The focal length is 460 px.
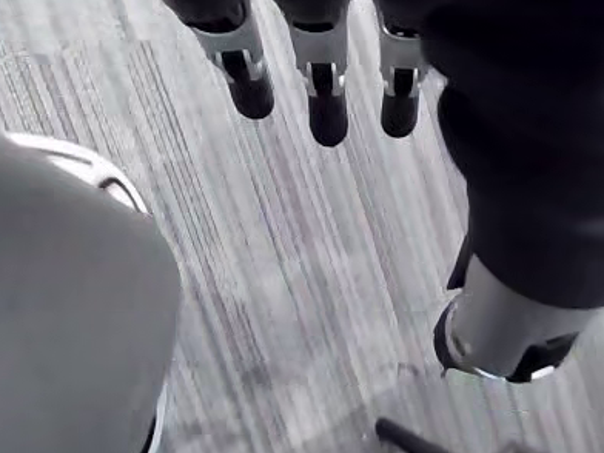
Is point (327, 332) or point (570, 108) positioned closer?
point (570, 108)

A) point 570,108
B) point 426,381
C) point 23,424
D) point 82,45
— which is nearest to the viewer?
point 570,108

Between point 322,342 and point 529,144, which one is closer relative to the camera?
point 529,144

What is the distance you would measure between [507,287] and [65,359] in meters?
0.137

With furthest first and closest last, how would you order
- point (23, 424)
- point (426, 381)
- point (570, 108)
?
point (426, 381)
point (23, 424)
point (570, 108)

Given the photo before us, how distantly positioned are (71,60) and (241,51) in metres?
0.495

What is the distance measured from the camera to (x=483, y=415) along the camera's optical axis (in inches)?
30.02

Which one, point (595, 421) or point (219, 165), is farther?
point (595, 421)

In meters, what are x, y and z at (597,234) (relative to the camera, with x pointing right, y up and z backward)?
(0.054, -0.002, -0.078)

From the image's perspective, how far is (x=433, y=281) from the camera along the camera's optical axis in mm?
724

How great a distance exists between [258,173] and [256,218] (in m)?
0.059

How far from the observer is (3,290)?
0.157 metres

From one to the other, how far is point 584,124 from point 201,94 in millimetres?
585

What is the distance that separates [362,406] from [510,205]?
66.7 cm

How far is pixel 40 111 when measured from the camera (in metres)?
0.551

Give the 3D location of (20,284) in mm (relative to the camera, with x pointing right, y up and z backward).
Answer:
(-84, -17, -162)

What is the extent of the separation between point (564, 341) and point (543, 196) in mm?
69

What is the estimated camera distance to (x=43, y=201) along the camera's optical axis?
0.180m

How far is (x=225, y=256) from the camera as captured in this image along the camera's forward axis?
0.621 meters

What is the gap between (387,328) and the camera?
0.702m

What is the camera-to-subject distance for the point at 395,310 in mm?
705

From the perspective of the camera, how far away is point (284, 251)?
0.647 meters

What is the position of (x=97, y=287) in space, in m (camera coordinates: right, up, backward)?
(-0.070, -0.021, -0.183)
